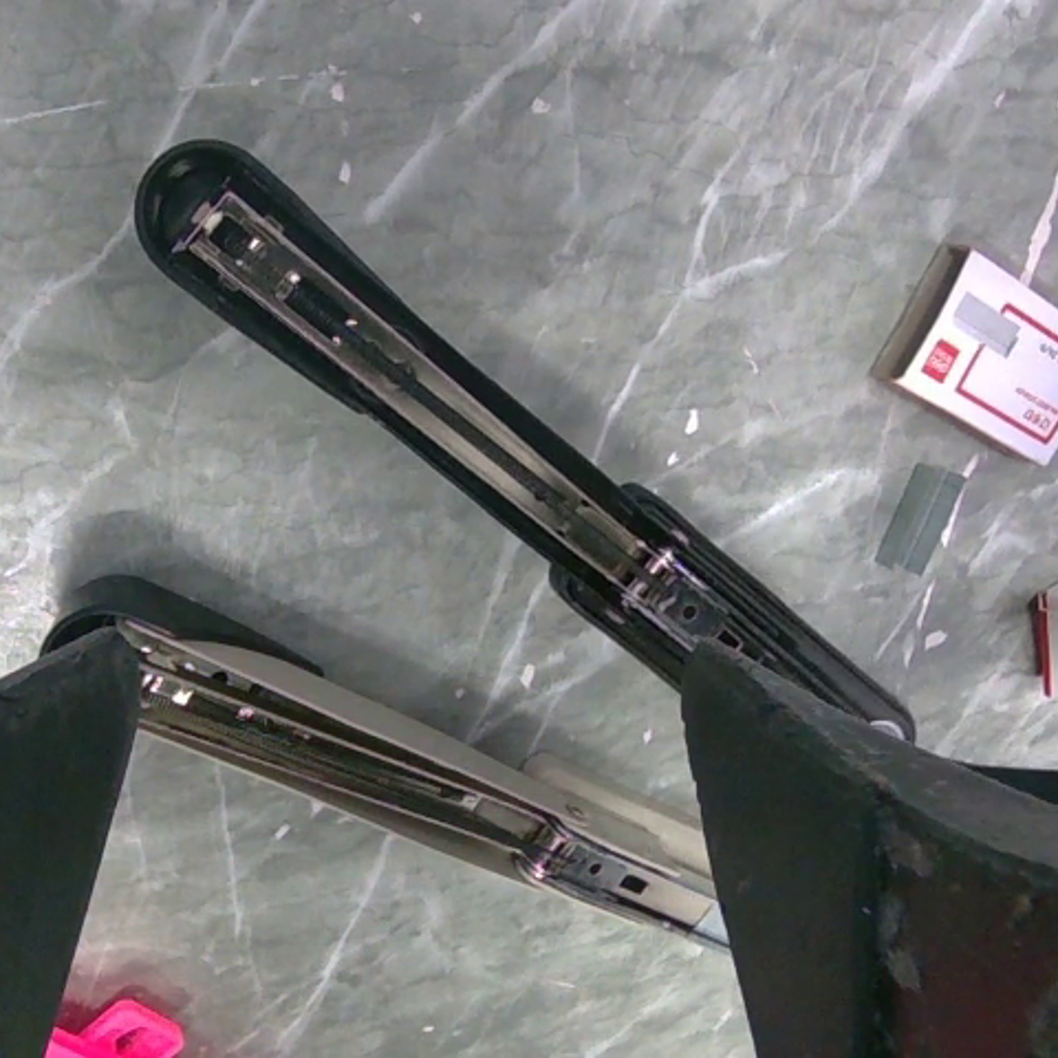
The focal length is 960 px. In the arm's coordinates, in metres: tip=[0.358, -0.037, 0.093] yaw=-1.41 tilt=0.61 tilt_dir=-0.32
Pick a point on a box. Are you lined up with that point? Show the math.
Box: pixel (988, 353)
Going straight down, the gripper lands at: (309, 486)
Gap right in the image ≈ 0.188 m
Gap up in the image ≈ 0.026 m
Image right, in the arm's axes = (cos(yaw), sin(yaw)) = (cos(-1.41), sin(-1.41)) = (0.160, -0.987)
Image up, in the arm's axes = (-sin(yaw), cos(yaw)) = (0.987, 0.160)
Move = gap right × image right + gap up × image up = 0.188 × (0.160, -0.987) + 0.026 × (0.987, 0.160) = (0.056, -0.181) m
Goal = tip + move = (0.358, -0.037) + (0.056, -0.181) = (0.414, -0.218) m
Length of the move = √(0.056² + (-0.181)²) = 0.189 m
Lined up (within 0.02 m)? 0.189 ≥ 0.02, so no
